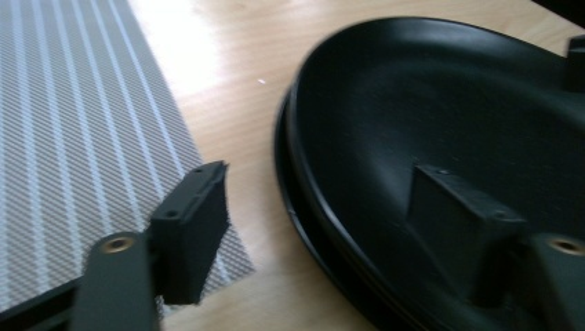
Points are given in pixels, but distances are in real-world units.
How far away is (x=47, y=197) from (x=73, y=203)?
0.041 feet

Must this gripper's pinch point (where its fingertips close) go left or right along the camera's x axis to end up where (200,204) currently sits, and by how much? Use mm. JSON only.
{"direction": "left", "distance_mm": 33}

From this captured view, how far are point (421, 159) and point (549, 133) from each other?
96 mm

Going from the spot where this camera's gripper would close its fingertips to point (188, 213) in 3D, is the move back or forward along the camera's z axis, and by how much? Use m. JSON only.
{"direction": "back", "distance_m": 0.043}

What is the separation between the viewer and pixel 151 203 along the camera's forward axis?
0.144 metres

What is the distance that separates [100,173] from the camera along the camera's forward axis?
15.0 cm

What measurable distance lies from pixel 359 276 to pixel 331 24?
9.70 inches

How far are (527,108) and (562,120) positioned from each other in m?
0.022

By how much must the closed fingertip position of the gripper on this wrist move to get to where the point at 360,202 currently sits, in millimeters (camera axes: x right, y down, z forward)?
(22, 9, 25)

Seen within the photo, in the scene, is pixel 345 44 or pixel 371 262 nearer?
pixel 371 262

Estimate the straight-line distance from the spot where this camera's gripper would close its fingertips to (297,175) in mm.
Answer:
13

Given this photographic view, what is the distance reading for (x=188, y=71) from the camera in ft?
0.682

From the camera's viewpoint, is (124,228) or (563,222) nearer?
(124,228)

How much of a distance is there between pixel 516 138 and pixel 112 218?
234 mm

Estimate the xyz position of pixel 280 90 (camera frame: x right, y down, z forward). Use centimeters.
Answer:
(-0.8, -5.3, 21.0)

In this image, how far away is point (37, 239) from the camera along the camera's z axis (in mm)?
126

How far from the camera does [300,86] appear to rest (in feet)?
0.481

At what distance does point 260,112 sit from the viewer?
194mm

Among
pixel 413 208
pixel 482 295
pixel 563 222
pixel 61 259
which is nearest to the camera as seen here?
pixel 482 295

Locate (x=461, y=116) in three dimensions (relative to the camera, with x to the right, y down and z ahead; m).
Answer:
(0.109, -0.032, 0.192)

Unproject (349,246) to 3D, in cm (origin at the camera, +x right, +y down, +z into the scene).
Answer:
(1.9, 2.7, 10.1)

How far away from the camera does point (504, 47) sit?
0.203m

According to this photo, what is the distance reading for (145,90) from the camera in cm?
19.0

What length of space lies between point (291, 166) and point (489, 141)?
135mm

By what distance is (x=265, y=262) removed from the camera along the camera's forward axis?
136 mm

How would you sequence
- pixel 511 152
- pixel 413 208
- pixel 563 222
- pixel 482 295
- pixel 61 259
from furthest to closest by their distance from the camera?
pixel 511 152, pixel 563 222, pixel 61 259, pixel 413 208, pixel 482 295

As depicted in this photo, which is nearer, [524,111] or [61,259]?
[61,259]
